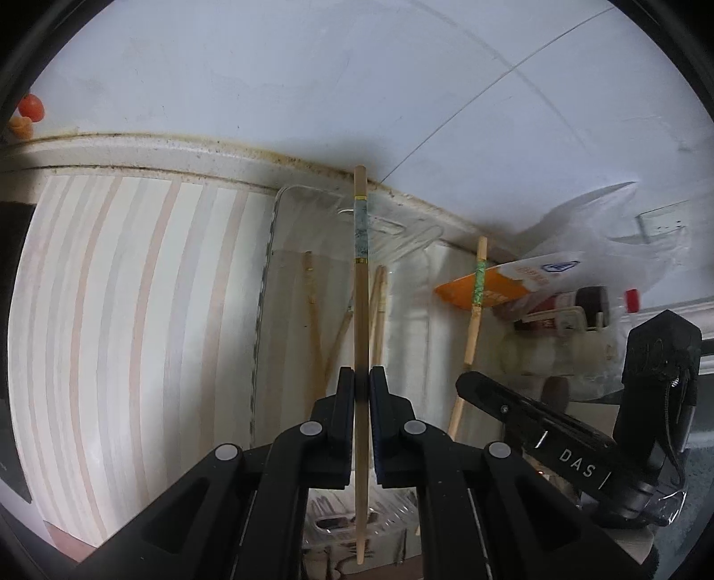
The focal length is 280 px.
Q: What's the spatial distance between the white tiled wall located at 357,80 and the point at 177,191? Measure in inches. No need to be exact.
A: 8 in
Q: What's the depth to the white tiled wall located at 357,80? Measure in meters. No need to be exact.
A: 0.15 m
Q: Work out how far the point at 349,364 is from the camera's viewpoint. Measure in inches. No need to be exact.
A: 11 in
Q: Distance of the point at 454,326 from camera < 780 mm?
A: yep
